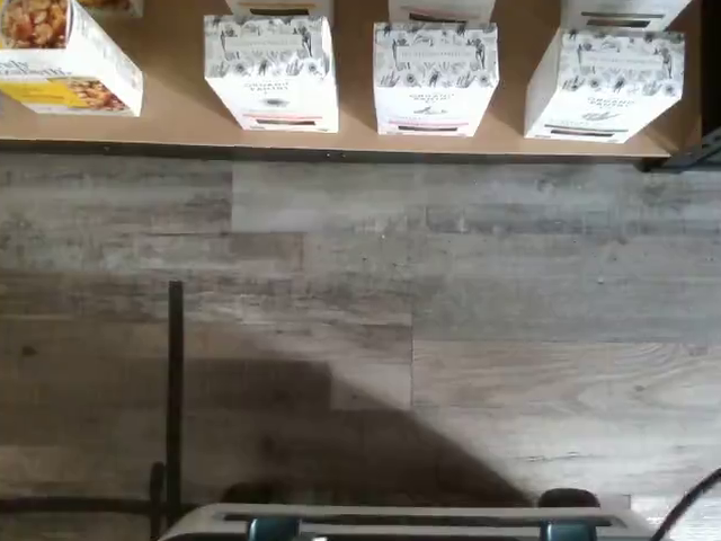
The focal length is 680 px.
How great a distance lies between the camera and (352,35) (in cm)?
85.7

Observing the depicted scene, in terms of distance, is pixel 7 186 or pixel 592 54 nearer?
pixel 592 54

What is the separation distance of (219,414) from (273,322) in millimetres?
139

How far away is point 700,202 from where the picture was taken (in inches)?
35.48

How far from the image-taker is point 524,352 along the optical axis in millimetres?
893

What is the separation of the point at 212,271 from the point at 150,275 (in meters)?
0.083

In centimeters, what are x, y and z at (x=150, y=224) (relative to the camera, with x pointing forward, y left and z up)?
(92.1, 29.7, 7.8)

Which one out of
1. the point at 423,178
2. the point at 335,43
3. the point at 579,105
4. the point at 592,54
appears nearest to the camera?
the point at 592,54

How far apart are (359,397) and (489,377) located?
0.173m

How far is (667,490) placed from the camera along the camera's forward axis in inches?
34.58

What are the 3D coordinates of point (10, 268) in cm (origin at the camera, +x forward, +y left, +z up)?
(92.2, 48.5, 1.9)

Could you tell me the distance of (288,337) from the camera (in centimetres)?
90.5

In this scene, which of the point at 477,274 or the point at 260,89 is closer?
the point at 260,89

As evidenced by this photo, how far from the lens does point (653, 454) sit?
881mm

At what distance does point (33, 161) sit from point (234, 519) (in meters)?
0.594

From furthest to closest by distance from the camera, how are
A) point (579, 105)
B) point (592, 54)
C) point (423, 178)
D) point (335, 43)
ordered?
point (423, 178)
point (335, 43)
point (579, 105)
point (592, 54)

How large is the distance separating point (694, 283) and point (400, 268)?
15.11 inches

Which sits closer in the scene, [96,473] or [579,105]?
[579,105]

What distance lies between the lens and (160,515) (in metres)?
0.897

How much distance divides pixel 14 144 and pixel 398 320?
1.844 ft

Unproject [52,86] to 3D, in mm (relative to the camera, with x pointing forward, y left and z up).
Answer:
(751, 349, 216)

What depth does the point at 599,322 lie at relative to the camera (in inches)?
35.15

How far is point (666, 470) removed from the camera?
880 mm
